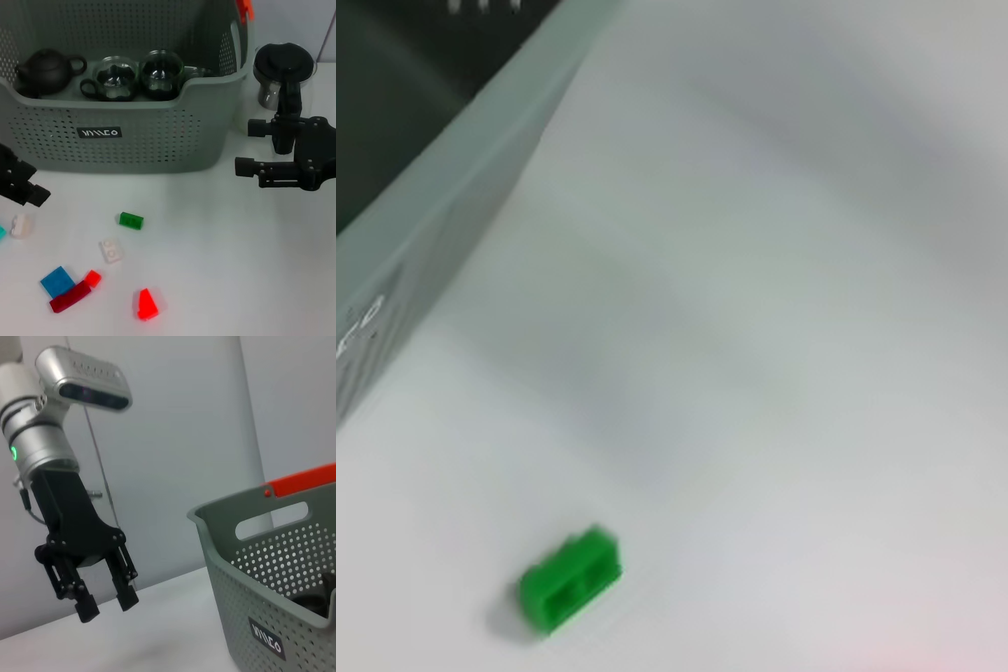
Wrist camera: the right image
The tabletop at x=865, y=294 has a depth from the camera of 0.45 m.
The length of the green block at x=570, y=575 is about 0.03 m.
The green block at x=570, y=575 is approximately 0.02 m in width.
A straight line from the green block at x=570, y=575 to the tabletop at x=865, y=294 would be 0.17 m long.
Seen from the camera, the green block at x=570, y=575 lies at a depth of 0.34 m.
